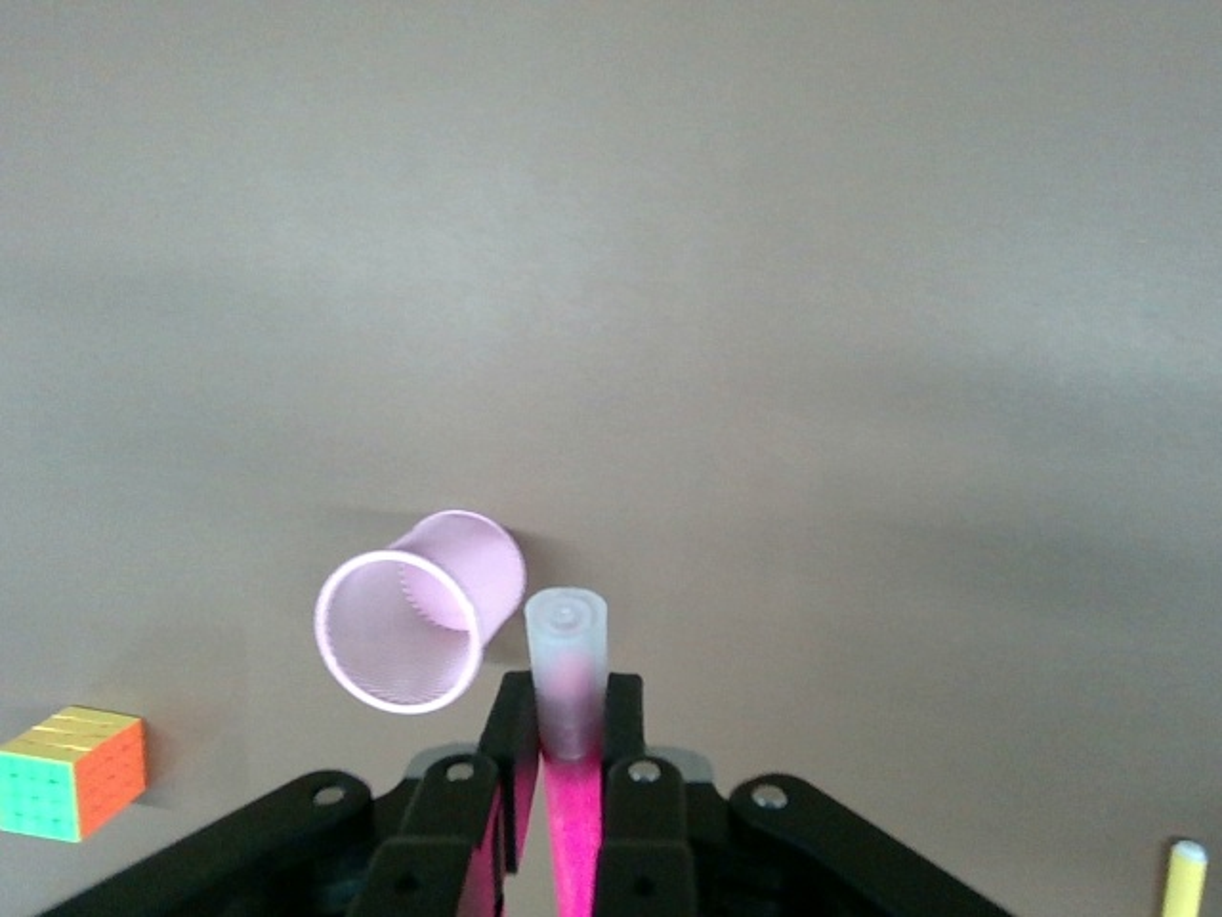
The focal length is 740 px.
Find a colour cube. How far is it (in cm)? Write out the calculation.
Pixel: (79, 772)
Edge pixels: (73, 707), (73, 841)
Size in the image = 841 - 707 = 134 px
Real size ≈ 9.1 cm
Depth = focal length · real size / size in the image = 740 · 9.1 / 134 = 50.3 cm
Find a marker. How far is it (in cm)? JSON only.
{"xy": [568, 660], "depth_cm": 14.1}
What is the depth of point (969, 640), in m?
0.435
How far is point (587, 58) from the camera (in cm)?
40.2
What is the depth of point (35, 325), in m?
0.483
